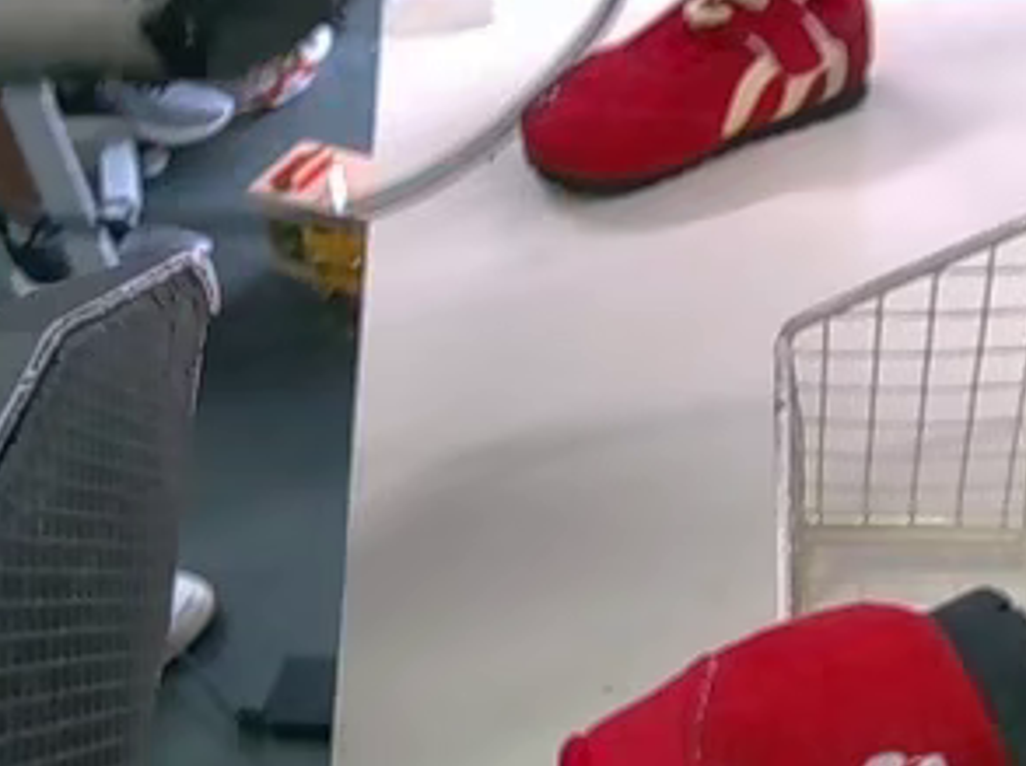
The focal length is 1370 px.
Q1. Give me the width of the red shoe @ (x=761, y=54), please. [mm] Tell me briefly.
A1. The real width of the red shoe @ (x=761, y=54) is roughly 63 millimetres.

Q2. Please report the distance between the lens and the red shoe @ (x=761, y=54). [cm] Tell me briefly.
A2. From the viewpoint of this photo, the red shoe @ (x=761, y=54) is 55.8 centimetres away.

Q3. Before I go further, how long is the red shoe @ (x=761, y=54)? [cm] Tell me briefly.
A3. At its longest, the red shoe @ (x=761, y=54) measures roughly 15.2 centimetres.

